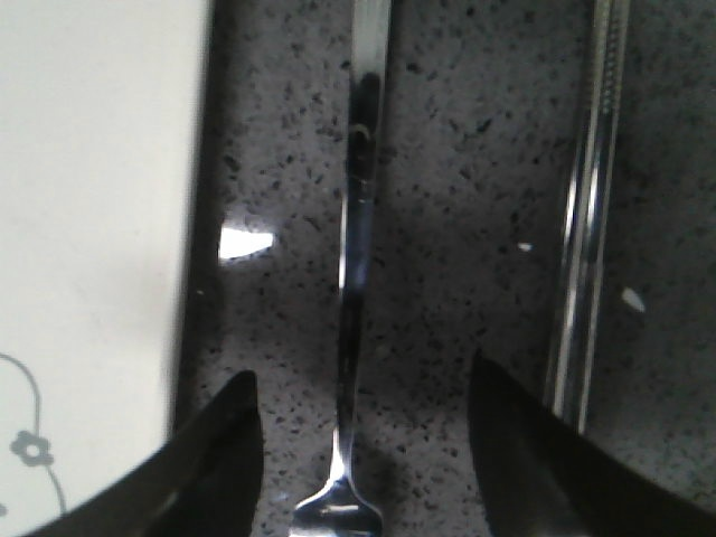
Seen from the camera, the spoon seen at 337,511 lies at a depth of 15 centimetres.
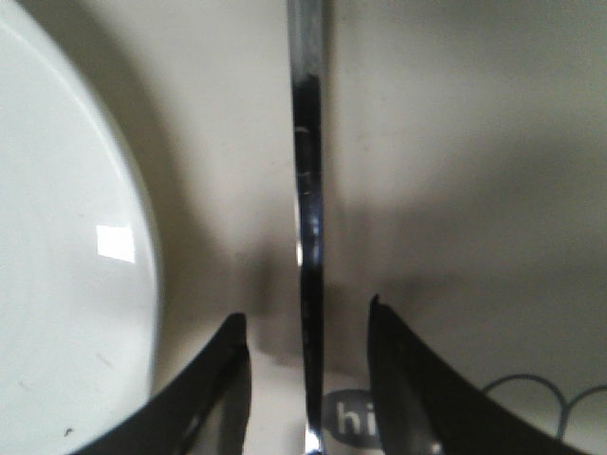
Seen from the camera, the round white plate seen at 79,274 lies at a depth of 14 centimetres.
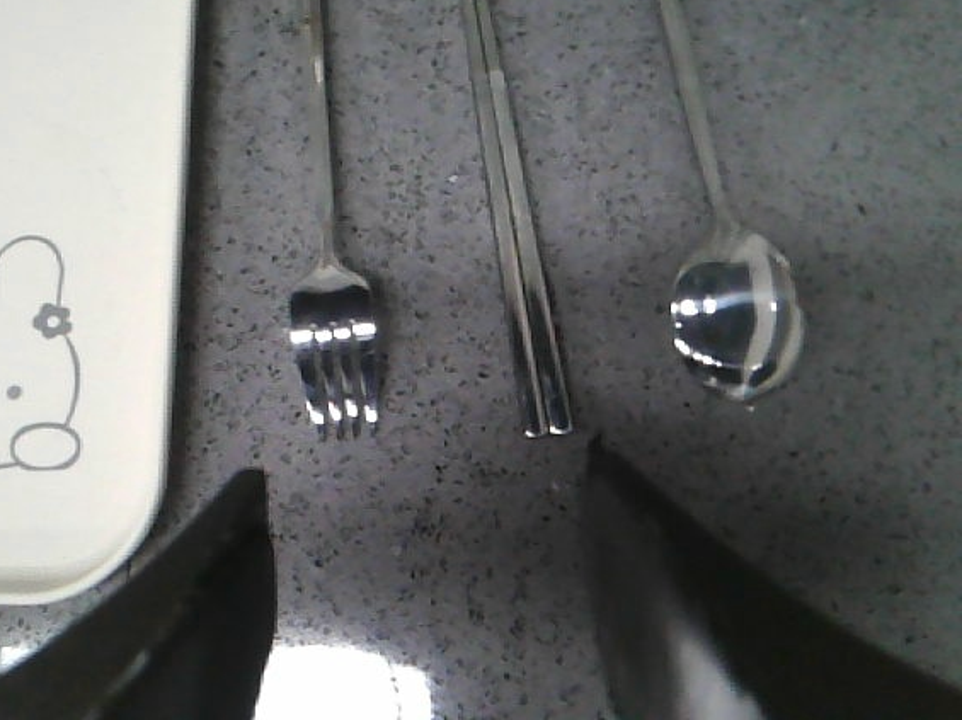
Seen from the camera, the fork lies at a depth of 24 centimetres.
